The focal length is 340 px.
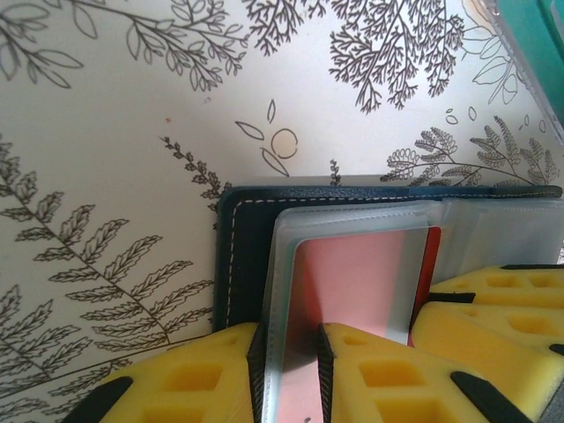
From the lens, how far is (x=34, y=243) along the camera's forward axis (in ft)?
0.211

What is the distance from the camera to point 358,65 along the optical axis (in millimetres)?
87

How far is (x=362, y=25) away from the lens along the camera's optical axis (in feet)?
0.278

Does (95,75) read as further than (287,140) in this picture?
No

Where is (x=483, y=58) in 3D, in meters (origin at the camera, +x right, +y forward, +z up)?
(0.064, 0.109, 0.049)

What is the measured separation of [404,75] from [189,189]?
0.221 ft

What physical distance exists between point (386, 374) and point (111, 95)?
77 millimetres

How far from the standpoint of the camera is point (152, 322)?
0.265 feet

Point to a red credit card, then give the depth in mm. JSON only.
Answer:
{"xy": [370, 274], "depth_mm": 98}

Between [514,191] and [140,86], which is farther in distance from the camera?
[514,191]

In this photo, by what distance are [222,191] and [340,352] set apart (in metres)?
0.044

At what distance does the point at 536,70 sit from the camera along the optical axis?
0.388 feet

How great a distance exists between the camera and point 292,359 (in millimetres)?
95

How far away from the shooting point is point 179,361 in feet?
0.229

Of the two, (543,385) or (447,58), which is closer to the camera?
(543,385)

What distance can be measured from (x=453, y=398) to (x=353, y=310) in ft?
0.147

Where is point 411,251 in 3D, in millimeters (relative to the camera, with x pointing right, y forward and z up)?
(38, 103, -12)

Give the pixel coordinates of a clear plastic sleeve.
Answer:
(280, 265)

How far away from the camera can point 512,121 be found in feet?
0.416
